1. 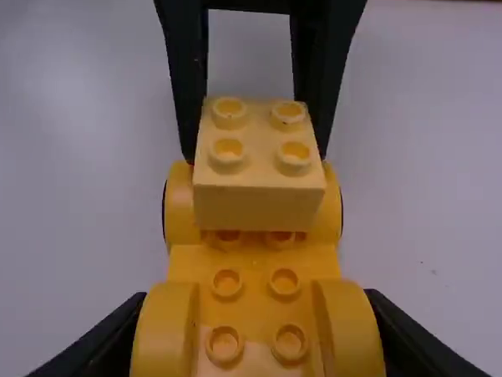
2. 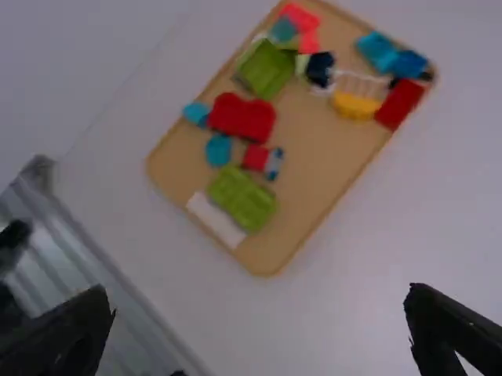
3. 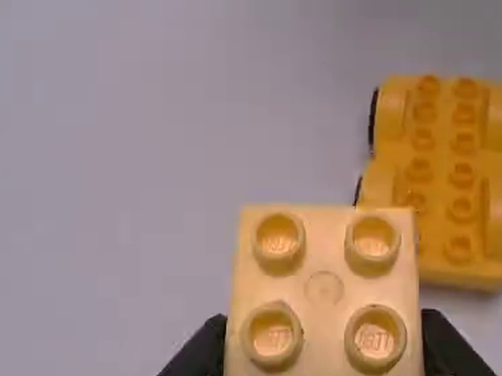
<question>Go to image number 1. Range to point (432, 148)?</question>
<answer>166 millimetres</answer>
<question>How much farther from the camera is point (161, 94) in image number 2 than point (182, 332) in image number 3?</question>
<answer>307 millimetres</answer>
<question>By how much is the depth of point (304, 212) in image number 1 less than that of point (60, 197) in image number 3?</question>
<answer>155 millimetres</answer>
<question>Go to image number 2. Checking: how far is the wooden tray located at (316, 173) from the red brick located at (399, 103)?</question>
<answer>143 millimetres</answer>
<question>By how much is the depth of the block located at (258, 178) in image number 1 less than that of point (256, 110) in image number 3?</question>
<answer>173 millimetres</answer>
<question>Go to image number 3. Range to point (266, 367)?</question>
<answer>82 millimetres</answer>
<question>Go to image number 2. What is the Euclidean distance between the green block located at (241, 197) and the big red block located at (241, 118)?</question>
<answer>112 millimetres</answer>
